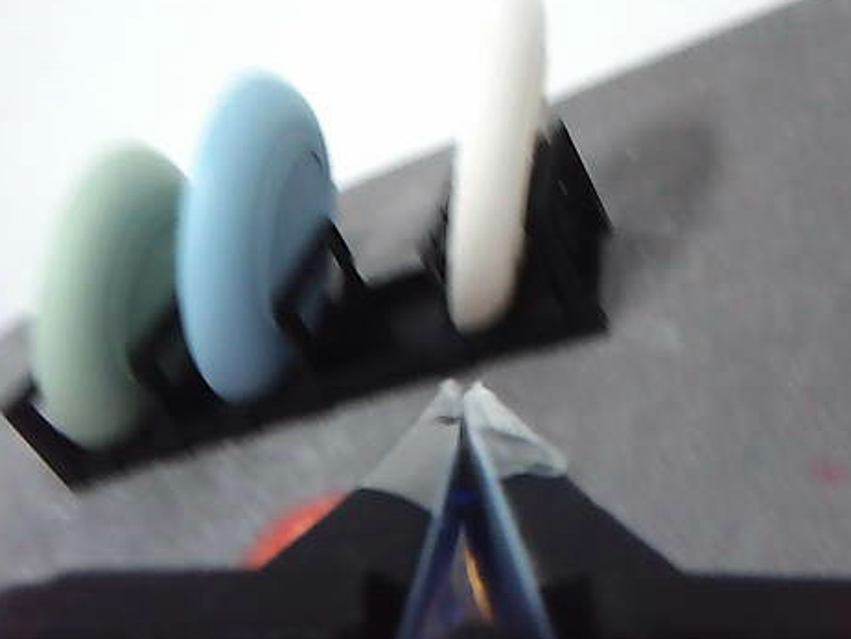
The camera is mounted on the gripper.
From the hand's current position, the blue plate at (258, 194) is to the left.
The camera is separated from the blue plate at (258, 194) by 44 centimetres.
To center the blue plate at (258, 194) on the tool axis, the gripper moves 11 centimetres to the left and 6 centimetres down.
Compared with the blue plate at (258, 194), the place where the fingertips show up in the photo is lower.
